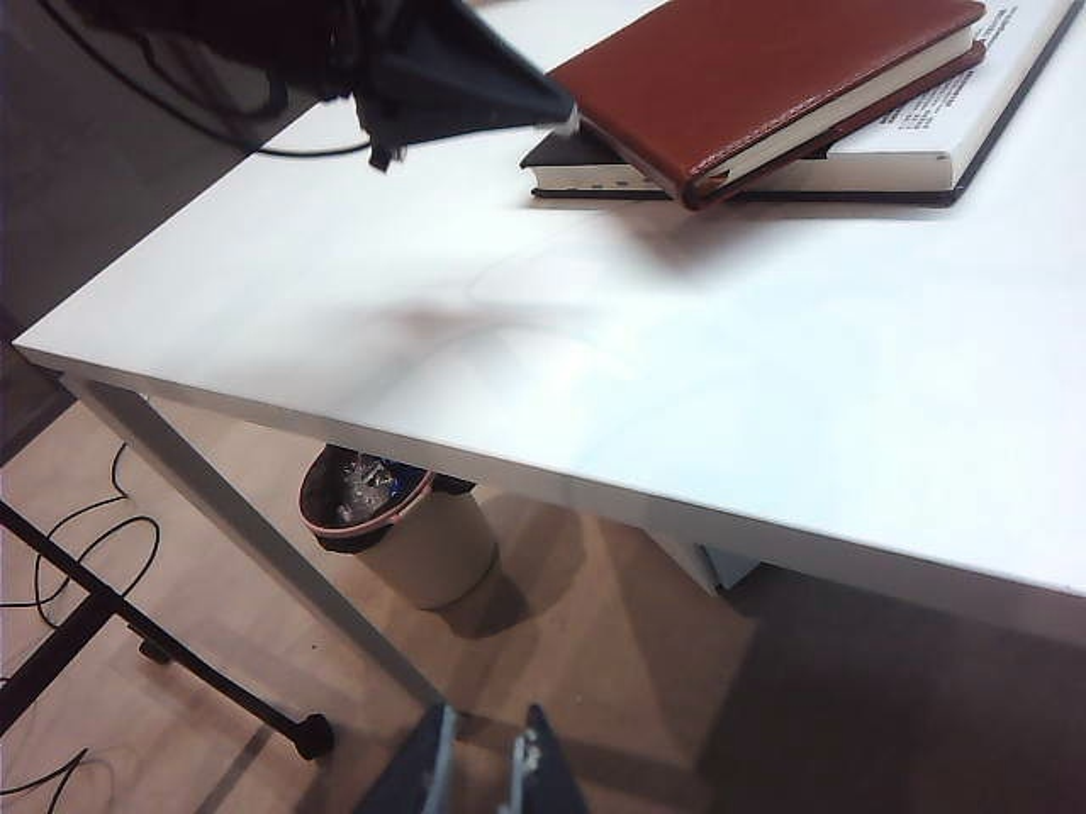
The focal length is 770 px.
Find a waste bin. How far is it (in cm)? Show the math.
Pixel: (413, 521)
Edge pixels: (314, 463), (485, 571)
Size in the image = sqrt((485 - 314)**2 + (571 - 463)**2) = 202 px
True size ~ 32.7 cm
Depth = focal length * true size / size in the image = 770 * 32.7 / 202 = 124.6 cm
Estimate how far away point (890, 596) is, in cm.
22.4
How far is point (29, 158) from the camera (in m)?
2.260
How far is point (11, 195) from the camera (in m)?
2.239
